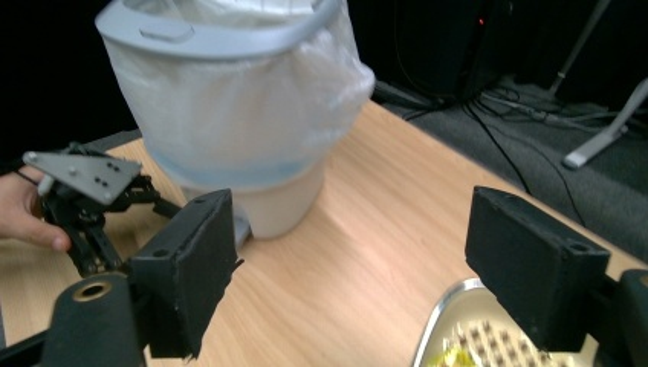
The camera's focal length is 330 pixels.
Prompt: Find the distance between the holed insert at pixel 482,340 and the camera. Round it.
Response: About 9 in.

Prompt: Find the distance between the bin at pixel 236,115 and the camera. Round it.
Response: About 10 in.

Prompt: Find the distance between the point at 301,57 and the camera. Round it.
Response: About 10 in.

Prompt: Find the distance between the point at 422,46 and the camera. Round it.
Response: About 65 in.

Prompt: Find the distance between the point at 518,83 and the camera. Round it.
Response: About 81 in.

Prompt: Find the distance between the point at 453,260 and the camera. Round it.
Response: About 16 in.

